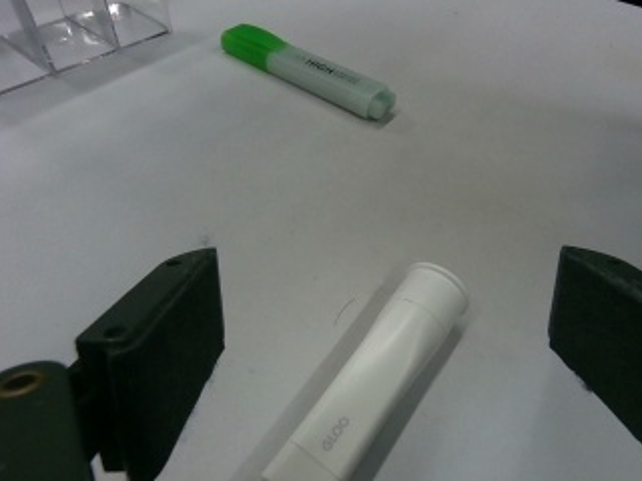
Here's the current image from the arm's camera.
The straight-line distance between the organiser seen at column 37, row 39 and the glue stick seen at column 370, row 385 is 25.1 centimetres.
The distance from the point at column 121, row 399 to the green highlighter seen at column 309, row 69 is 23.3 centimetres.
From where the picture was taken, the organiser seen at column 37, row 39 is about 24.2 centimetres away.
